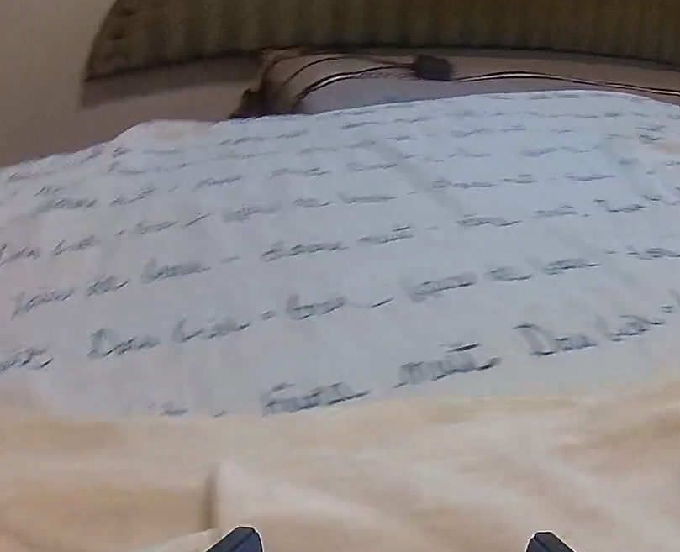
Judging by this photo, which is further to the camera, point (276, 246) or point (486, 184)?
point (486, 184)

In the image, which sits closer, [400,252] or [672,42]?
[400,252]

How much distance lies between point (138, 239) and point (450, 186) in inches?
8.80

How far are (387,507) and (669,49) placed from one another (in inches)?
73.01

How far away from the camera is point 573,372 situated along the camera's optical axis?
0.860 ft

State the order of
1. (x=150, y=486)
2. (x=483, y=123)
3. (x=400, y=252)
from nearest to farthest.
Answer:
1. (x=150, y=486)
2. (x=400, y=252)
3. (x=483, y=123)

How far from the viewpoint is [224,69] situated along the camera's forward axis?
4.371 ft

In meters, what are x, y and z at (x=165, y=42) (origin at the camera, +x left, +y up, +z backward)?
(0.374, 0.508, -1.243)

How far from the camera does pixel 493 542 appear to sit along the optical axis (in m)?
0.163

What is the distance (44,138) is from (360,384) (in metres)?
1.287

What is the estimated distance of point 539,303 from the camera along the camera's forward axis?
313 mm

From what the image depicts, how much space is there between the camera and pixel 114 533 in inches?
6.94

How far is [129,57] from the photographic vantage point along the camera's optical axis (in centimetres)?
123.3

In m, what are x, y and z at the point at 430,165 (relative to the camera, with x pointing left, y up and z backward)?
(-0.072, 0.090, -0.502)

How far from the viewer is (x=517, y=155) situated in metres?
0.536

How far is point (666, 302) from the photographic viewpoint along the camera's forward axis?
314 mm

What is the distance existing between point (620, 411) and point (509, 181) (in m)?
0.302
